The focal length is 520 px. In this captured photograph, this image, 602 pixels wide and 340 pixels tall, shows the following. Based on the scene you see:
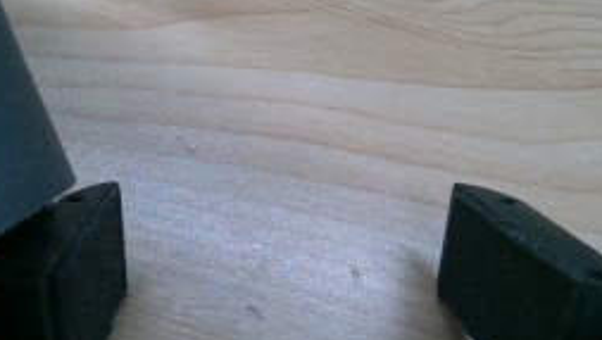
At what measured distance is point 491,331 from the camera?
82mm

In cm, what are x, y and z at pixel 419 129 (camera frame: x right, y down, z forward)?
(2.9, -1.0, 13.5)

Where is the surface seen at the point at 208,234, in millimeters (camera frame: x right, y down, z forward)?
(-21, 14, 114)

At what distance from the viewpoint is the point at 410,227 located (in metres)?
0.120

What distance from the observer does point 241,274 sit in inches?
4.31

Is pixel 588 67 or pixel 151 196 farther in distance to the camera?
pixel 588 67

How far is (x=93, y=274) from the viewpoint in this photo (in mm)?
74

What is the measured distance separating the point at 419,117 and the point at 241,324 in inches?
2.76

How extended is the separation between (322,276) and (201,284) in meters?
0.026

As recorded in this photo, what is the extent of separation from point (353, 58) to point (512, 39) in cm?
4.7

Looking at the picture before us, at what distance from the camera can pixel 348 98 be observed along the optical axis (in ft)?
0.453

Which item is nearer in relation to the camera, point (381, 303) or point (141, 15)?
point (381, 303)

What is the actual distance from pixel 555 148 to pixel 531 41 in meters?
0.036

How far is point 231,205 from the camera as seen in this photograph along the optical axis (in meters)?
0.118

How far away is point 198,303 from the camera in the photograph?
0.105 m

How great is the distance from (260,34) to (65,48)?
5.4cm

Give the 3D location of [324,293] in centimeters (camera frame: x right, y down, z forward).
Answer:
(0.5, 2.6, 11.0)

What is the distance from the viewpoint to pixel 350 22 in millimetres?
153

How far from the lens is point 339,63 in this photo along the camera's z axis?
144 millimetres

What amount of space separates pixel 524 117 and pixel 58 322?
0.122m

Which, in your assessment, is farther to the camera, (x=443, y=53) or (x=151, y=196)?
(x=443, y=53)
